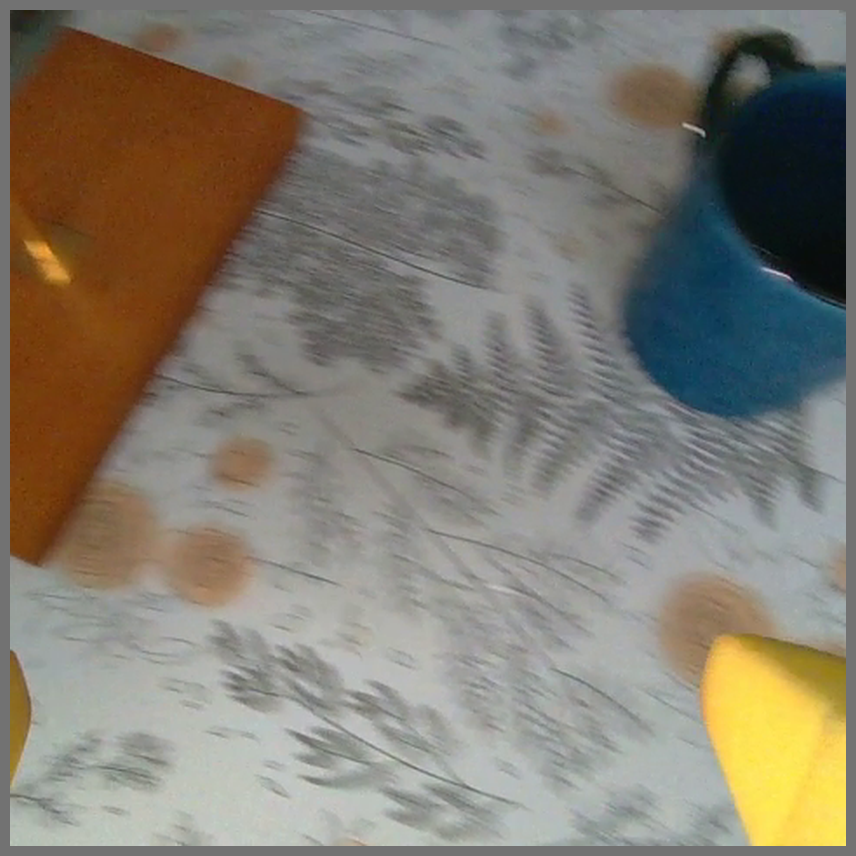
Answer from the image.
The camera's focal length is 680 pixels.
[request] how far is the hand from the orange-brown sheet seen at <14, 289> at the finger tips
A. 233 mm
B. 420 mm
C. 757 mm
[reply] A. 233 mm
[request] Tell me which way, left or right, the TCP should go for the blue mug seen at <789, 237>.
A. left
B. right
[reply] B. right
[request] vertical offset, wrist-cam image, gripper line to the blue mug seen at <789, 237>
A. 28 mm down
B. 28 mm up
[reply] B. 28 mm up
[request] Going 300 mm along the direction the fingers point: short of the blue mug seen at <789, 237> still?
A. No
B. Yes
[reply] A. No
